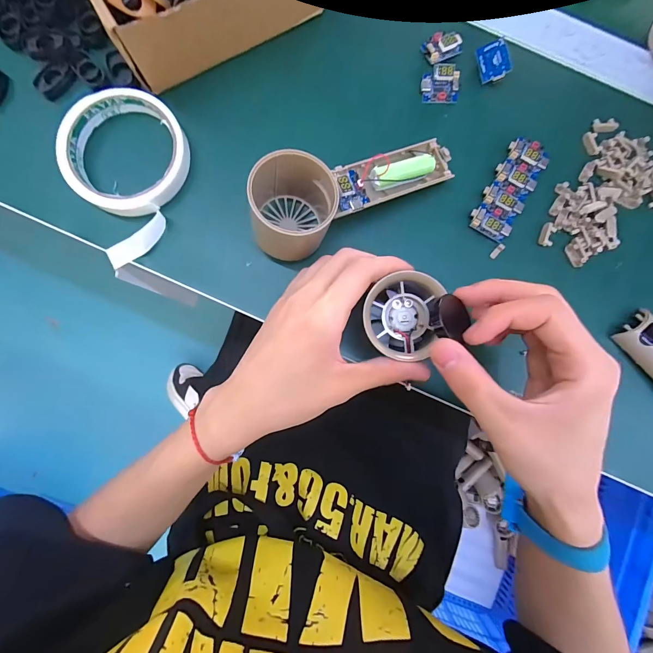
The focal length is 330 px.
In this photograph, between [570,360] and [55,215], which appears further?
[55,215]

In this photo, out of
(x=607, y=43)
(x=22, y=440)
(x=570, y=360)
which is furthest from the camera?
(x=22, y=440)

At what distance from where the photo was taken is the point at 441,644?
206 mm

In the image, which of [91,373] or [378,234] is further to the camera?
[91,373]

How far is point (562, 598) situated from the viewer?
227 millimetres

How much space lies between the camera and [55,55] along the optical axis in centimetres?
25.8

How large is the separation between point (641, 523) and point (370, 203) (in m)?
0.839

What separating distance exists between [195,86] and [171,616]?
14.56 inches

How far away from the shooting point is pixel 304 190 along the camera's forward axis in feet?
0.874

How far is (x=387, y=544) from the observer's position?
330 millimetres

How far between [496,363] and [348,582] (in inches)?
7.72

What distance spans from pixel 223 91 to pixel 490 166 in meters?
0.229

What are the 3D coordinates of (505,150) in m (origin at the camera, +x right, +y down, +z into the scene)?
(0.146, -0.144, 0.273)

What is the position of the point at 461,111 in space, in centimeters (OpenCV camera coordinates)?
(11.2, -17.8, 27.6)

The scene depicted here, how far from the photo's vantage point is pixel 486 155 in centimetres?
27.4

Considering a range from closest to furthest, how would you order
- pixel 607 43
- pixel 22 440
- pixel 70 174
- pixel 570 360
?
pixel 570 360
pixel 70 174
pixel 607 43
pixel 22 440

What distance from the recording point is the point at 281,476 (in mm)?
342

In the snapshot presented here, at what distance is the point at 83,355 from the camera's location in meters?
1.045

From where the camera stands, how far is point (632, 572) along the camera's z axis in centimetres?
64.7

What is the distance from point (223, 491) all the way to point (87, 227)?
274 millimetres

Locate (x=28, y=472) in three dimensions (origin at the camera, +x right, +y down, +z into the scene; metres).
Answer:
(-0.824, 0.403, 0.923)

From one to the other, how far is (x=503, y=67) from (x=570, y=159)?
92 millimetres

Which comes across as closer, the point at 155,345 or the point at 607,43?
the point at 607,43
